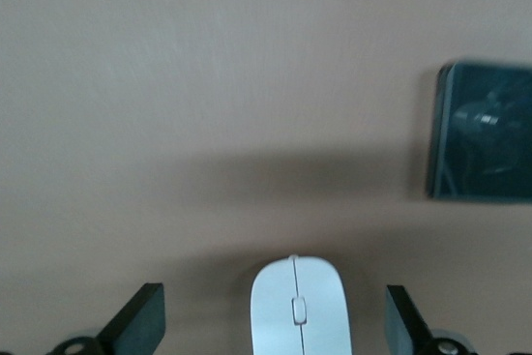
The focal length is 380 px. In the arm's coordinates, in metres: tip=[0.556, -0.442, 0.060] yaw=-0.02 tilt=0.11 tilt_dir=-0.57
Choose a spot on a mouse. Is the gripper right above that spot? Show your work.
Mouse: at (301, 331)
Going straight down, the gripper lands at: (271, 238)
Gap right in the picture ≈ 0.015 m
Gap up in the picture ≈ -0.052 m
Picture right, in the arm's axes = (cos(yaw), sin(yaw)) = (cos(-0.02), sin(-0.02)) = (1.000, -0.020)
Picture up, in the arm's axes = (-sin(yaw), cos(yaw)) = (0.020, 1.000)
Move = gap right · picture right + gap up · picture up = 0.015 · (1.000, -0.020) + (-0.052) · (0.020, 1.000) = (0.014, -0.052) m
New position = tip + move = (0.556, -0.442) + (0.014, -0.052) = (0.570, -0.494) m
Distance to move = √(0.014² + (-0.052)²) = 0.054 m
Lined up (within 0.02 m)? 0.054 ≥ 0.02, so no
